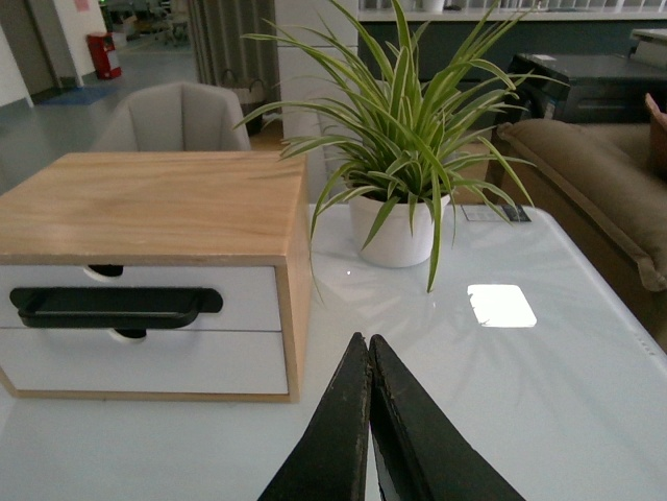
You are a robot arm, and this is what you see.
Checking: how far is the potted plant at x=401, y=224 from my camera right now (centimeters)? Answer: The depth is 64.4 centimetres.
What's the distance from my viewpoint to the spot at pixel x=575, y=308 (centimeters)? Answer: Estimated at 63.9 centimetres.
The spot at pixel x=587, y=409 is how far from the potted plant at x=401, y=224 (centimeters)? Answer: ~34.0 centimetres
Looking at this photo, what's the depth of the drawer at x=245, y=286 (centimeters)? Answer: About 38.8 centimetres from the camera.
Judge whether the spot at pixel x=587, y=409 lies more than 30 centimetres away from the camera. Return a boolean. Answer: True
How far into the scene is the spot at pixel x=143, y=173, counting from the camera (centimeters)? Answer: About 53.4 centimetres.
